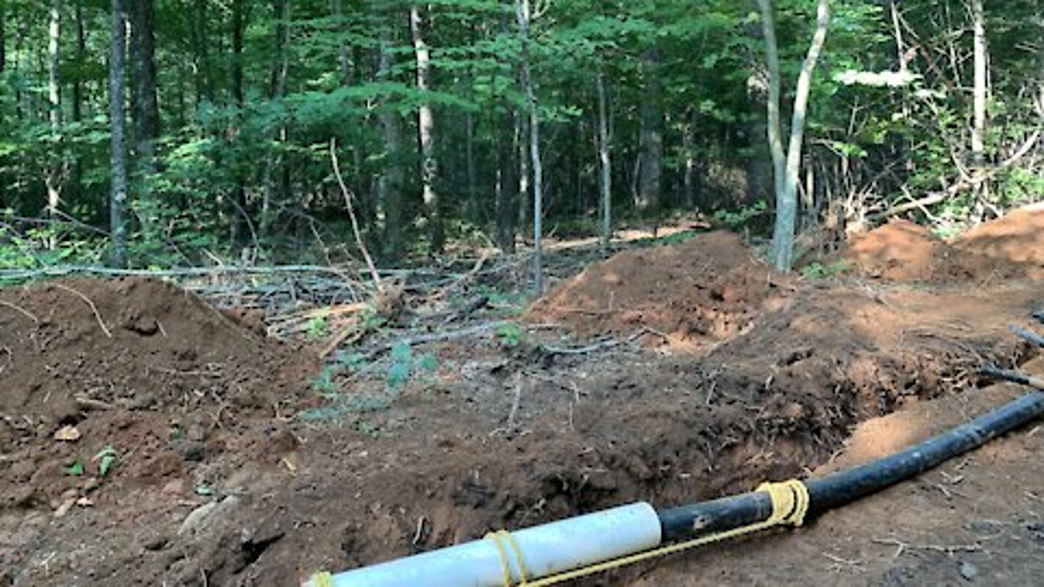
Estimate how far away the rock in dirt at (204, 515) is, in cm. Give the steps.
Endpoints: (177, 533), (237, 496)
Actual size ≈ 31.6 cm
Size in the image = √((237 - 177)² + (533 - 496)²) = 70 px
Focal length ≈ 790 px
Depth = focal length × actual size / size in the image = 790 × 31.6 / 70 = 356.6 cm
